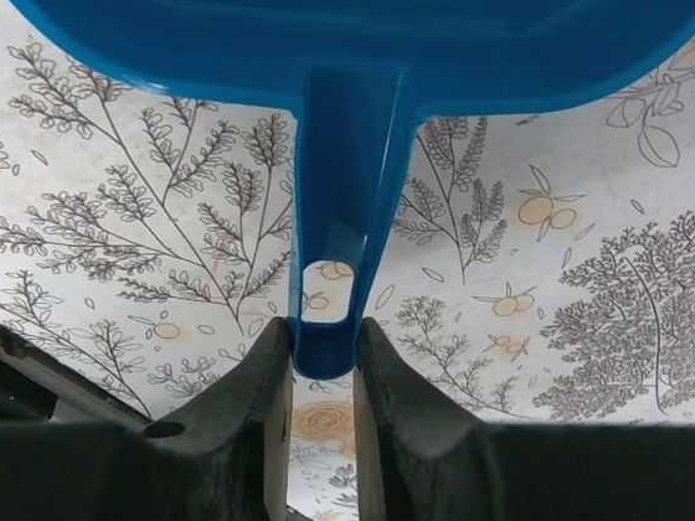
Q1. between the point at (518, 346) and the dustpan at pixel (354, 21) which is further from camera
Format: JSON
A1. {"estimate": "point at (518, 346)"}

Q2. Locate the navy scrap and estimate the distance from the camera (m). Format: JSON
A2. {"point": null, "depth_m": null}

